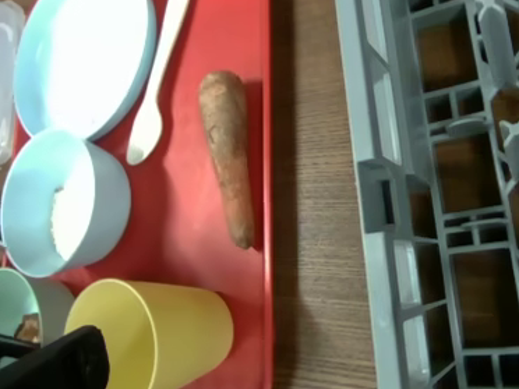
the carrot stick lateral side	left
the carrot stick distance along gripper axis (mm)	219
